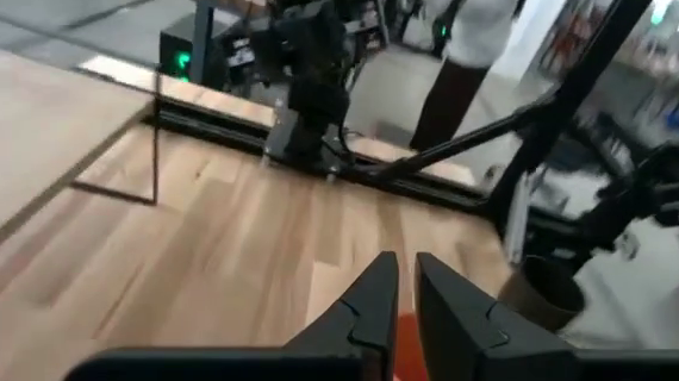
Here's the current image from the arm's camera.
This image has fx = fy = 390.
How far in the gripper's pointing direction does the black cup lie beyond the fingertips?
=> approximately 8.7 in
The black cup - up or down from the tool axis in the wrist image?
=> down
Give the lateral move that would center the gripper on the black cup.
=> 6.0 in right
